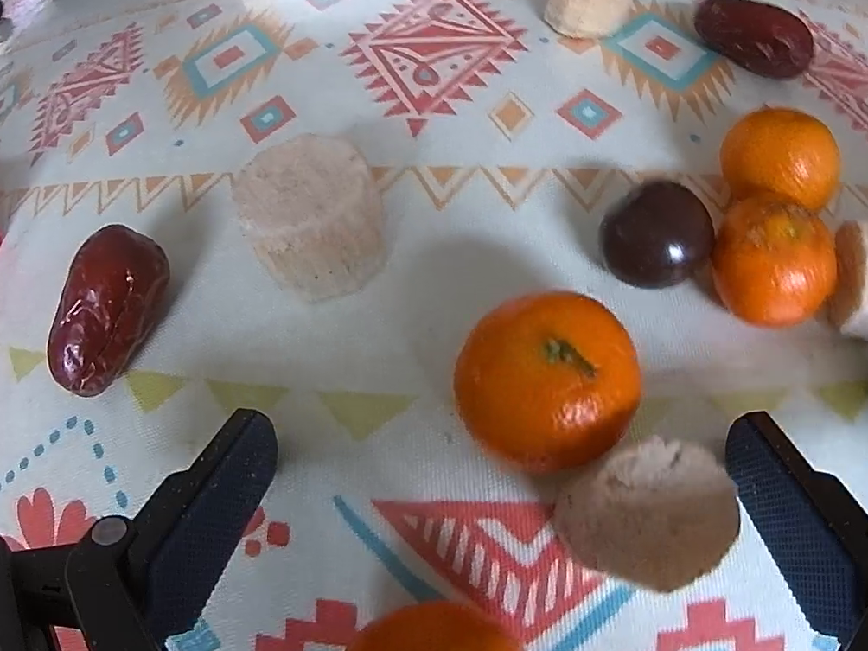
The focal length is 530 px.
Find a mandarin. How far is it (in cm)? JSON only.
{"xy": [546, 380], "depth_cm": 9.0}
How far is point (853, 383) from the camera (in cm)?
11.9
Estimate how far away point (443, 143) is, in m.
0.164
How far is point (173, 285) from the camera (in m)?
0.134
